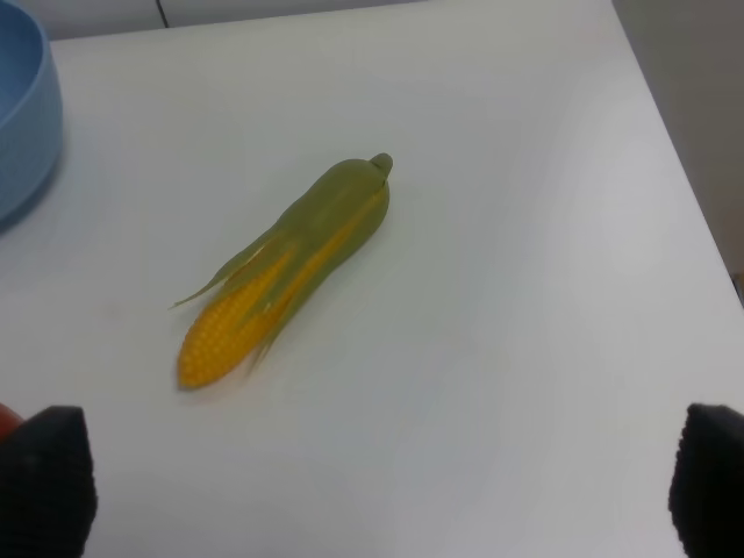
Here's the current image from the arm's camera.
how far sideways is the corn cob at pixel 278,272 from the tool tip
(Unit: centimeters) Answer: 5.0 centimeters to the left, more or less.
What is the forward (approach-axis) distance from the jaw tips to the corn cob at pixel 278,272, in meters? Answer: 0.282 meters along the approach axis.
